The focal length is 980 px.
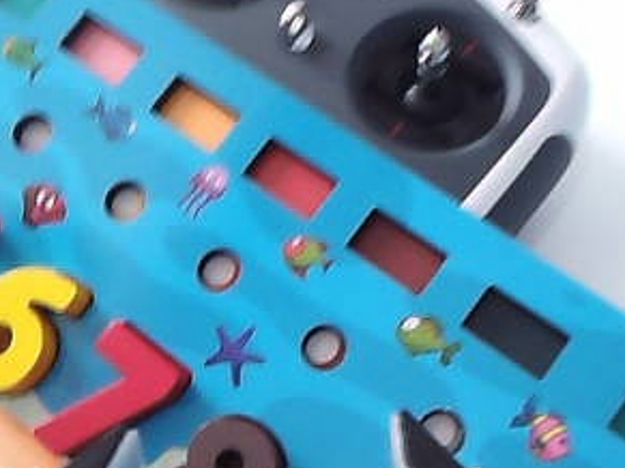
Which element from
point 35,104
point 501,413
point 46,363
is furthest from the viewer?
point 35,104

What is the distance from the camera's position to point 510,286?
257 millimetres

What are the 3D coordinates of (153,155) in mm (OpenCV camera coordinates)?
(-47, -23, 288)

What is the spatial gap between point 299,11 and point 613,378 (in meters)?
0.152

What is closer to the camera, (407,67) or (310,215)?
(310,215)

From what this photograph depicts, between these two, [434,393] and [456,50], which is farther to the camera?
[456,50]

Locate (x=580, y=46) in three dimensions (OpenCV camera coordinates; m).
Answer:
(0.107, -0.075, 0.392)

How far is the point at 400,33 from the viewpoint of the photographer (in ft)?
1.021

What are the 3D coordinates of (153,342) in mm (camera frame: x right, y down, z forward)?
(-43, 30, 266)

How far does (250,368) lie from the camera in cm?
26.3

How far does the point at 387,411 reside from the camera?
25.3cm

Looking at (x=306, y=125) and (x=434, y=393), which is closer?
(x=434, y=393)

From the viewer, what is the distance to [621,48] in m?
0.391

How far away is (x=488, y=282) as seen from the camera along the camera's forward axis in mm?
258

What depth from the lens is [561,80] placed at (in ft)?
0.996

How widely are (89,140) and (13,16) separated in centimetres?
5.3

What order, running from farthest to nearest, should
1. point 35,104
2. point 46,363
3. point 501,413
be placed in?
point 35,104
point 46,363
point 501,413

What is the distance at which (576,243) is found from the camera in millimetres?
348

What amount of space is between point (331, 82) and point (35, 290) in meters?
0.108

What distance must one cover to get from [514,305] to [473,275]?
13 mm

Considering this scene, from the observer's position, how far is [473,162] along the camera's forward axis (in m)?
0.292

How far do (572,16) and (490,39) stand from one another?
10.8 cm

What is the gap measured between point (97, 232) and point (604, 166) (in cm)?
19.0
